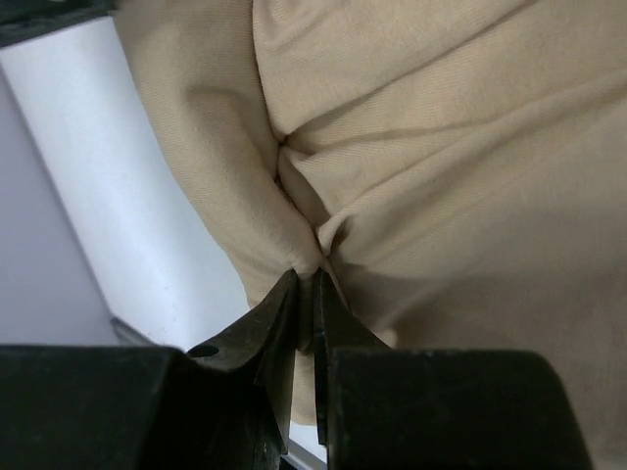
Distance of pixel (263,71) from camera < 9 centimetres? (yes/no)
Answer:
no
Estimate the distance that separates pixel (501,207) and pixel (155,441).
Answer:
9.0 centimetres
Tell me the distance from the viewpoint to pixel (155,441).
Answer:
3.0 centimetres
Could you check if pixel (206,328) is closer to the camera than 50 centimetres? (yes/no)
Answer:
yes
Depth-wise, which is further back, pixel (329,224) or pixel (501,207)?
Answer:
pixel (329,224)
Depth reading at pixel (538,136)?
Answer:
8.5 centimetres
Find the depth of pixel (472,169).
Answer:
9.7 centimetres
